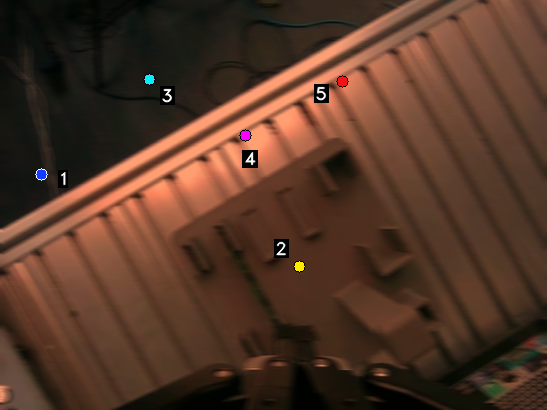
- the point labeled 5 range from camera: 36.7 cm
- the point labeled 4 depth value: 36.1 cm
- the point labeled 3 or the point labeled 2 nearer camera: The point labeled 2
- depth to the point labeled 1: 118.6 cm
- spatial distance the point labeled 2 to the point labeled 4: 14.9 cm
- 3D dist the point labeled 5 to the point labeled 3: 103.2 cm
